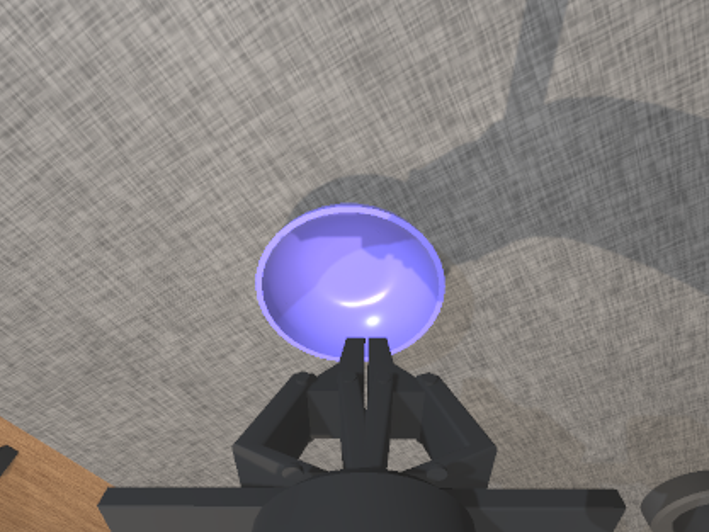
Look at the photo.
For this photo, is the point at 655,400 or the point at 361,260 closer to the camera?
the point at 361,260
Judge whether the bowl at 349,279 lies more than 59 centimetres away from the camera.
no
Where along the depth axis is the point at 221,157, counting from the camera (centimetres)?
~21.4 centimetres
Tell me the distance between the camera and the point at 260,31. Measure in centimetres.
~18.5 centimetres
Depth to the point at 179,63, please. Measure in centimetres.
~19.3 centimetres
Give an estimate of the distance between the point at 655,400 and the bowl at 349,279. Measure in centimetres.
~25.0 centimetres
What distance separates the point at 432,145 from the camera (centimetres)?
~20.8 centimetres
From the camera, how far is the point at 147,19 (centimetres)?
~18.5 centimetres
